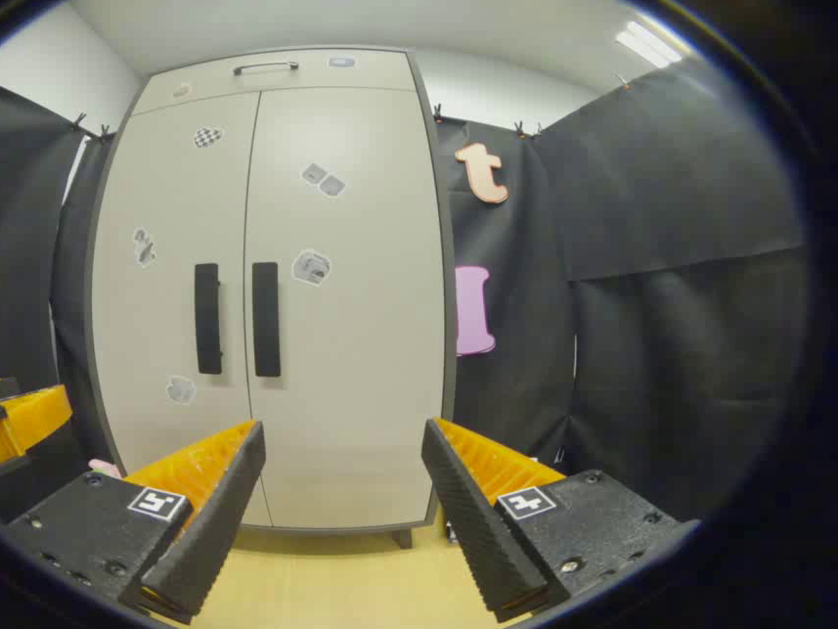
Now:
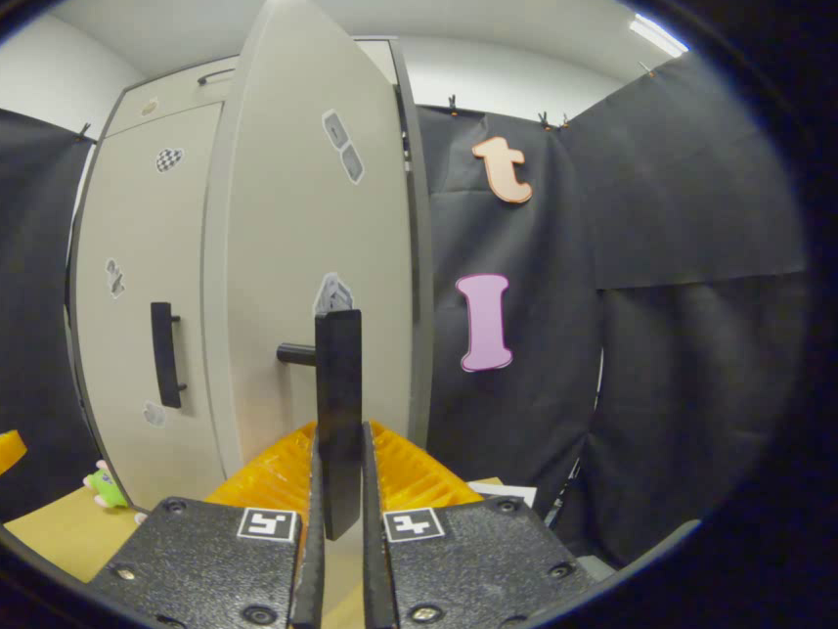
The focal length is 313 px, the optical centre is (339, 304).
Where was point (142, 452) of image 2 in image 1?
[159, 435]
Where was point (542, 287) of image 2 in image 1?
[518, 279]
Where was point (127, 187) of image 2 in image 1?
[160, 160]
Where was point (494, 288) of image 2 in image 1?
[476, 279]
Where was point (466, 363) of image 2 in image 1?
[458, 347]
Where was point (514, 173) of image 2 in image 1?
[492, 176]
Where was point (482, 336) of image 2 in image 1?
[468, 323]
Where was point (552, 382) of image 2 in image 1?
[533, 367]
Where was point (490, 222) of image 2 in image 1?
[471, 220]
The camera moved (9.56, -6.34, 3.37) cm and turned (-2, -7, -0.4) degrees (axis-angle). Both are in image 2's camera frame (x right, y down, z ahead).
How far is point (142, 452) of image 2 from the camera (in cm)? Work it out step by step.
Same point in image 1: (159, 435)
Lens distortion: too large to triangulate
Estimated depth ≈ 37.6 cm
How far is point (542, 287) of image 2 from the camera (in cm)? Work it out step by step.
Same point in image 1: (518, 279)
Lens distortion: too large to triangulate
Estimated depth ≈ 80.6 cm
